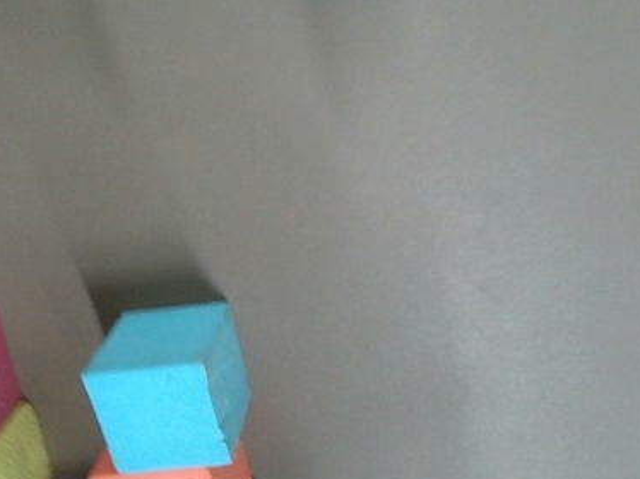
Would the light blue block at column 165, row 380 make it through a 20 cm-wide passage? yes
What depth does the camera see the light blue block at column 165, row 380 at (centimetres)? 30.3 cm
